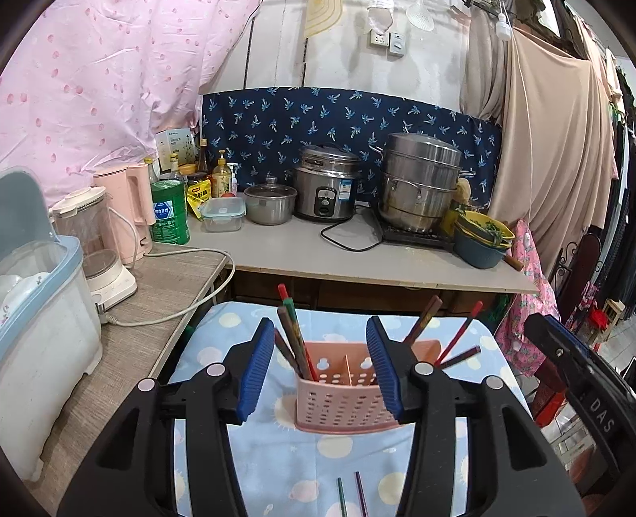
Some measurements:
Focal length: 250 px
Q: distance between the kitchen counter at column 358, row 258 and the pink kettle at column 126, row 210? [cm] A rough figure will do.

roughly 63 cm

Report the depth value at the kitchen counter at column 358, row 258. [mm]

roughly 699 mm

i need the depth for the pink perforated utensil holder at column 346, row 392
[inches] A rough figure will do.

roughly 9 in

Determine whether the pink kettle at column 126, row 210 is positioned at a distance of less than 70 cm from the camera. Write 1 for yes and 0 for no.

1

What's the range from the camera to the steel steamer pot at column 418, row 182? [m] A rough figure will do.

roughly 0.70 m

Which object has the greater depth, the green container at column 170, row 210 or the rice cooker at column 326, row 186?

the rice cooker

